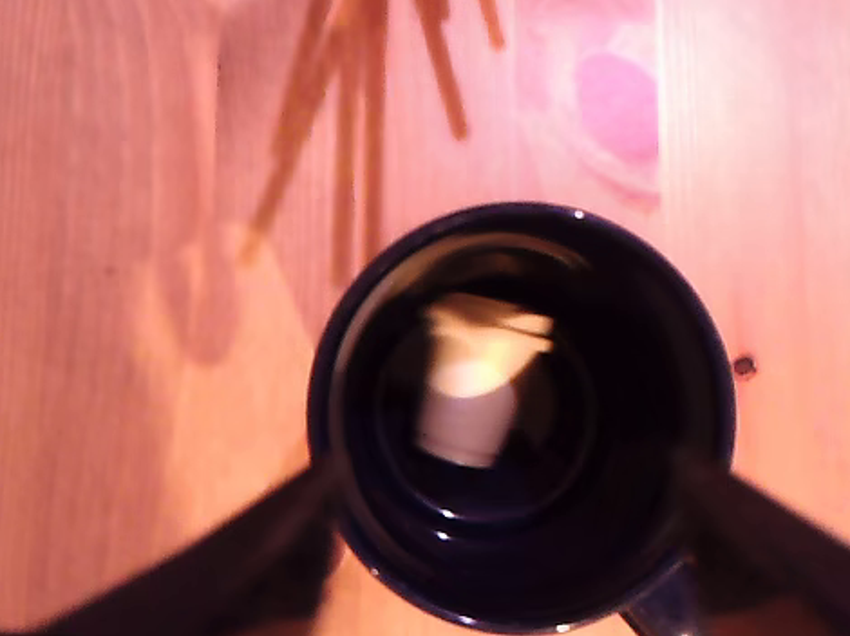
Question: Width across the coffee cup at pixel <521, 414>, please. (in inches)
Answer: around 3.2in

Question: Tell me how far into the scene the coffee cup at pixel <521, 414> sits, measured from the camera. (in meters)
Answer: around 0.220m

